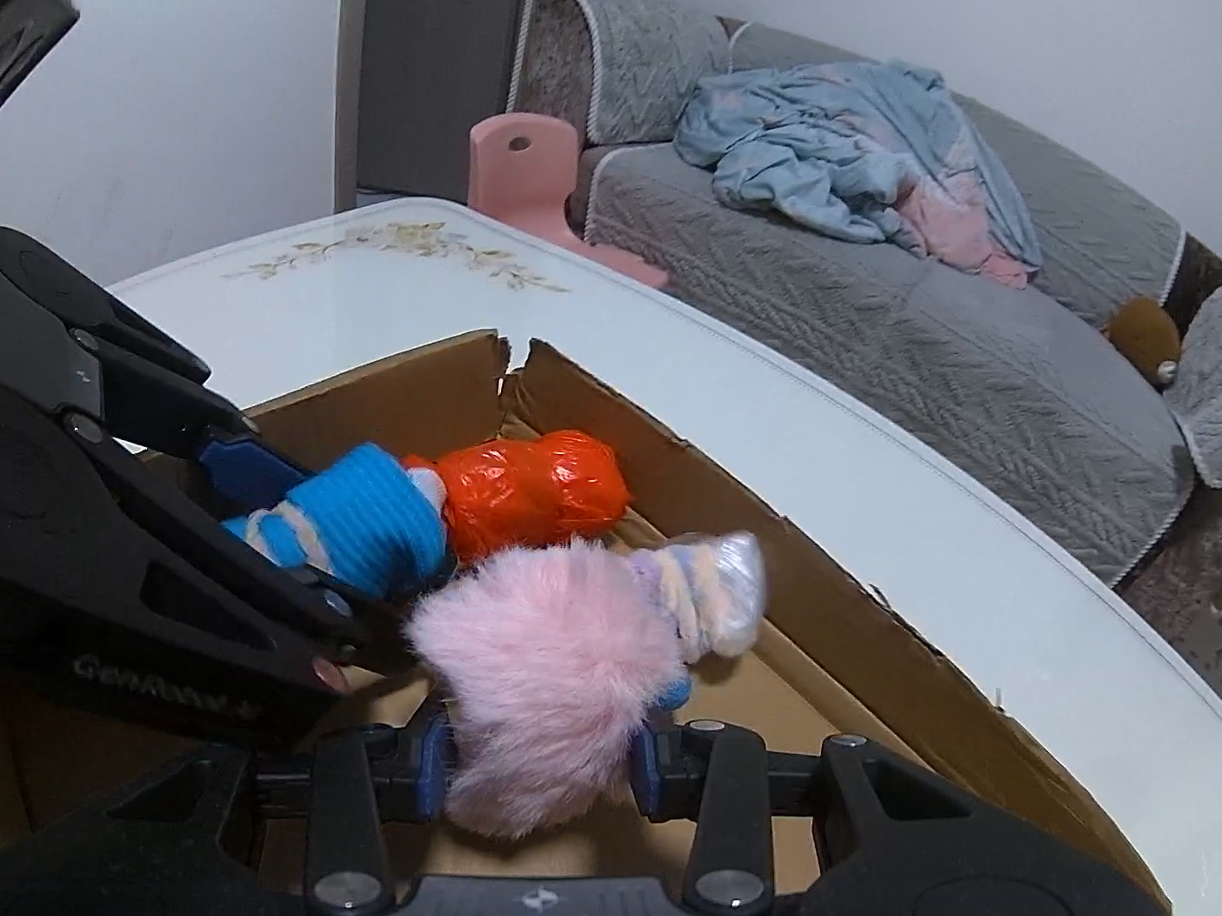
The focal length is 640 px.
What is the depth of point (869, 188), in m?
0.827
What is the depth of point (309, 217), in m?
1.251
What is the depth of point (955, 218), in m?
0.879
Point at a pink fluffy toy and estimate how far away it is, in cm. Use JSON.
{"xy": [543, 680], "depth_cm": 10.8}
